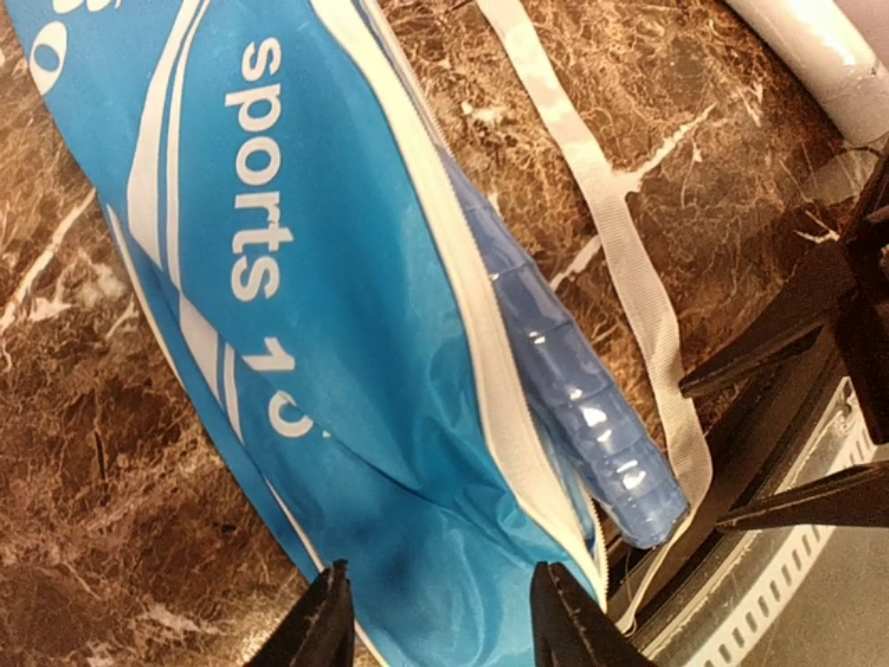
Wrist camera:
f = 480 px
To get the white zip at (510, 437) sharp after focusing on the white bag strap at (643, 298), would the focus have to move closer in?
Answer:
yes
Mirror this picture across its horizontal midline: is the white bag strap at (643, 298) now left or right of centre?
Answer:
right
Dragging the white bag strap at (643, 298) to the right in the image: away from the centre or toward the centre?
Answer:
away from the centre
